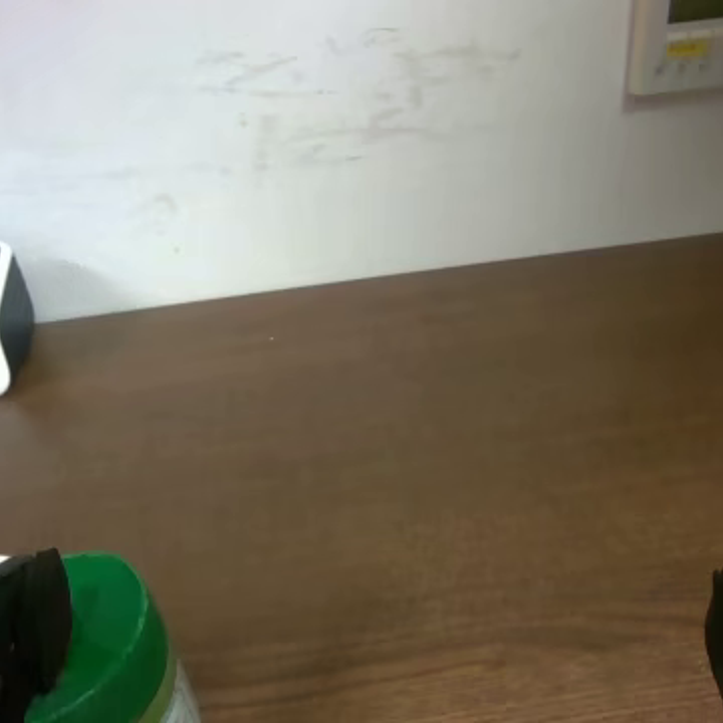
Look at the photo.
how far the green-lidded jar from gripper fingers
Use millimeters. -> About 133 millimeters
